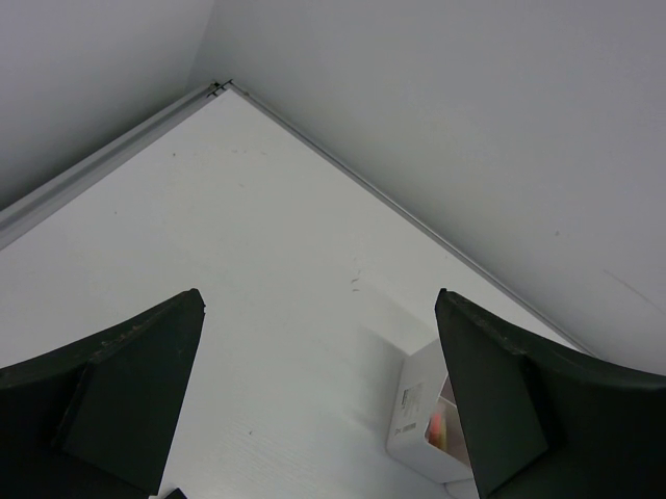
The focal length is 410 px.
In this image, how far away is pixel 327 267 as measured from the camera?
0.600 meters

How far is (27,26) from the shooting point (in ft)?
1.368

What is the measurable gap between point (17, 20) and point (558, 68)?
70.3cm

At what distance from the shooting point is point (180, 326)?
128 millimetres

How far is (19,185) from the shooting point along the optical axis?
0.557 metres

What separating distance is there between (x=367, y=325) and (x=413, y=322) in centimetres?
9.1

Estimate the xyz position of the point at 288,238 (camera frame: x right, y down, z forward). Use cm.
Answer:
(-7.0, -1.7, 59.4)

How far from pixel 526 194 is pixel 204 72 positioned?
2.241 ft

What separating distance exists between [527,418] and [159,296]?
17.12 inches

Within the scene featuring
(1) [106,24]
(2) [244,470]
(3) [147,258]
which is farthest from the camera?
(1) [106,24]

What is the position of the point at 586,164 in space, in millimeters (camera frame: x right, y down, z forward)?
(436, -149, 707)

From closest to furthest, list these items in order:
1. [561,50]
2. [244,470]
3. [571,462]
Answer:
[571,462] < [244,470] < [561,50]

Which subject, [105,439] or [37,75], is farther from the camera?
[37,75]

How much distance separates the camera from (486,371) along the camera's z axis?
10.2 cm

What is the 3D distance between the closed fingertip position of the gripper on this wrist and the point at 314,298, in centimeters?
41.0

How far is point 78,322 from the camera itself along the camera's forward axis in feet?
1.284

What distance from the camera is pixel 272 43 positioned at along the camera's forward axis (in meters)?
0.745

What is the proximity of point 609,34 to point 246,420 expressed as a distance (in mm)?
710

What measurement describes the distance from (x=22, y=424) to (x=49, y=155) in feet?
2.123

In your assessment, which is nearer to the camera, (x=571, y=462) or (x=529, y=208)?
(x=571, y=462)

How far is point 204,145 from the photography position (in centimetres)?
61.3

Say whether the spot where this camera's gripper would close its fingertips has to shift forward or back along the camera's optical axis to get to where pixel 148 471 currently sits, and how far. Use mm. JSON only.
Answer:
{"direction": "back", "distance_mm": 43}

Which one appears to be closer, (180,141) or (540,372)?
(540,372)

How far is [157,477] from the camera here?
11.2 centimetres

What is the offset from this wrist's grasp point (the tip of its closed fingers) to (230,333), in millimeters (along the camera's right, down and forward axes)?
(-115, 77, 317)

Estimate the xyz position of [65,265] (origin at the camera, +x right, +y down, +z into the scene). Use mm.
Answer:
(-279, 16, 414)

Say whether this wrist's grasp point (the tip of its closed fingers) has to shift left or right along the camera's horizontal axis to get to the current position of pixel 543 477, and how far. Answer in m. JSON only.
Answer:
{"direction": "right", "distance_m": 0.046}
